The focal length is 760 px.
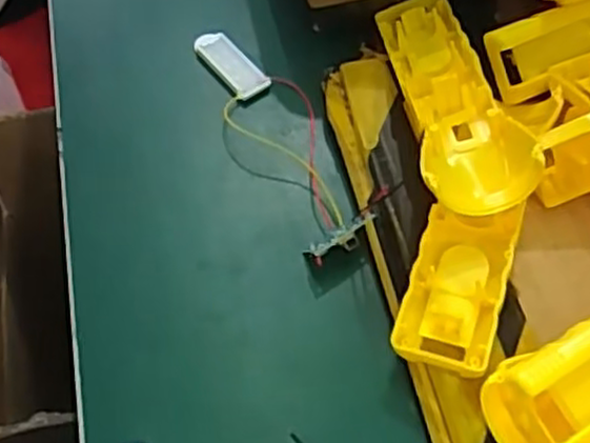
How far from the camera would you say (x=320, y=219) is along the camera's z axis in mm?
416

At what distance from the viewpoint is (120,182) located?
0.421 m

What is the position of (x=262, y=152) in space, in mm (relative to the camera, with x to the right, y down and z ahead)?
(-19, -40, 428)

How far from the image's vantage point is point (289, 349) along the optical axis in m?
0.382

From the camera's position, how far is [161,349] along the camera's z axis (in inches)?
14.83

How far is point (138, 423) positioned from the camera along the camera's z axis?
35.5 centimetres

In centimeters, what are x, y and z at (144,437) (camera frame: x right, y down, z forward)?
(-6.9, 9.7, 35.2)

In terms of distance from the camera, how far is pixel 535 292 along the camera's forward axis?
388mm

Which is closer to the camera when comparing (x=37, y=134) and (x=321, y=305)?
(x=321, y=305)

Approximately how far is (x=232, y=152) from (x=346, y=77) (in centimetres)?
8.0

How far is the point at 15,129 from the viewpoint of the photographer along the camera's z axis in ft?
2.160

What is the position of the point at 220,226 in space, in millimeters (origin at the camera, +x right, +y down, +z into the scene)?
(-41, 2, 406)

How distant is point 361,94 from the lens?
436 millimetres

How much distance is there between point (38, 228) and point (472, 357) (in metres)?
0.517

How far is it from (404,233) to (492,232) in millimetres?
44

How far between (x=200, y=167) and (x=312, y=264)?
0.282 feet

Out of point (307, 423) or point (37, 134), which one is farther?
point (37, 134)

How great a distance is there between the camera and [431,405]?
362mm

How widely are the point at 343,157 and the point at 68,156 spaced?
15.8 centimetres

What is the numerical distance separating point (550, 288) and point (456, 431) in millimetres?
89
